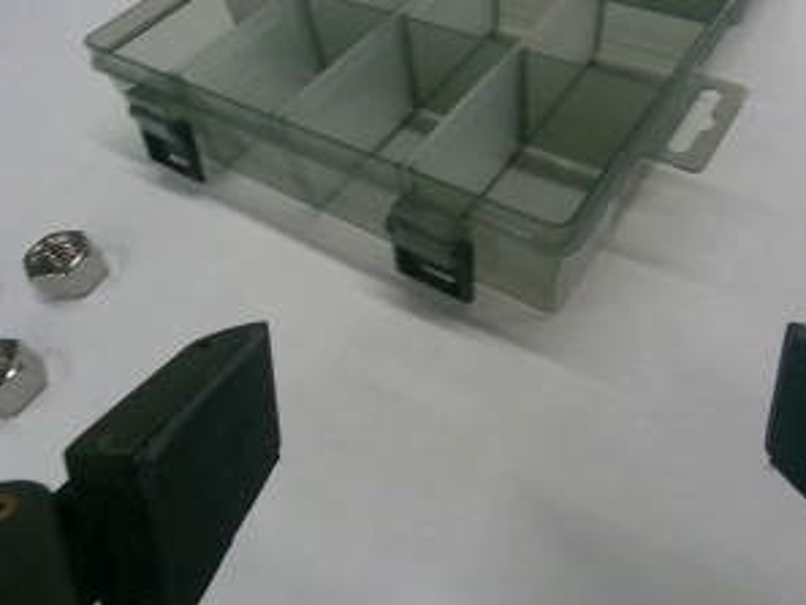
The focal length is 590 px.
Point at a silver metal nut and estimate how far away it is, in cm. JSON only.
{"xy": [66, 264], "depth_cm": 19.2}
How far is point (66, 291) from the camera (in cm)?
19.4
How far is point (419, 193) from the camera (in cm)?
16.2
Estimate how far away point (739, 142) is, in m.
0.217
